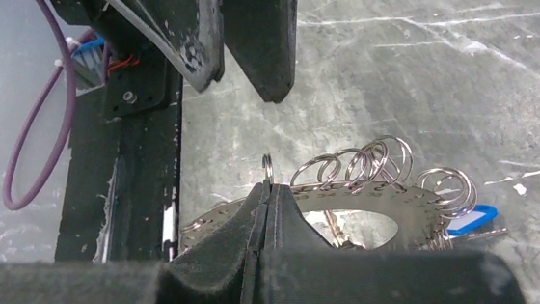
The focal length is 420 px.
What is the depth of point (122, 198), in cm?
37.2
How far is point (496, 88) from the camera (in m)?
0.310
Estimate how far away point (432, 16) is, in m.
0.356
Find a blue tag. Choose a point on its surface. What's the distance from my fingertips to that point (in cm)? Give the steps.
Where the fingertips would meet: pixel (273, 194), depth ~ 14.9 cm
Blue tag: pixel (482, 215), depth ~ 26.8 cm
Ahead = object depth - fingertip depth = 26.8 - 14.9 = 11.9 cm
Right of the fingertips ~ 13.0 cm
Down from the fingertips ~ 2.9 cm
Distance = sqrt(ahead**2 + right**2 + down**2) = sqrt(11.9**2 + 13.0**2 + 2.9**2) = 17.9 cm
